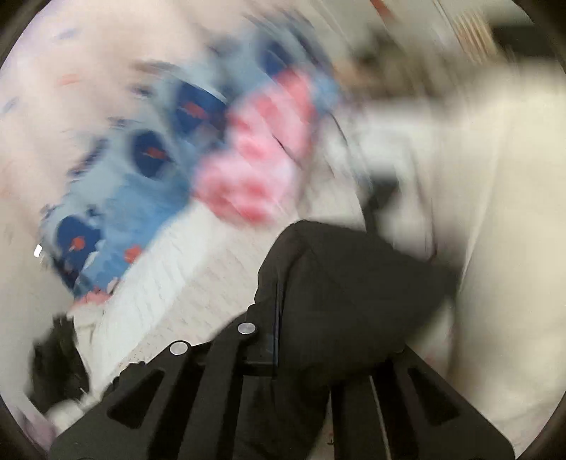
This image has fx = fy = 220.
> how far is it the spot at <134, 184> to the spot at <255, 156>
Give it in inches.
Around 22.0 inches
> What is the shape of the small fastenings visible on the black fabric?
The small fastenings are round.
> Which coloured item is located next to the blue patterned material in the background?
A pink item
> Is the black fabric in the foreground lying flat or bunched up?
Bunched up
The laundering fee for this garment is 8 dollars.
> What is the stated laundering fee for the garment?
8 dollars
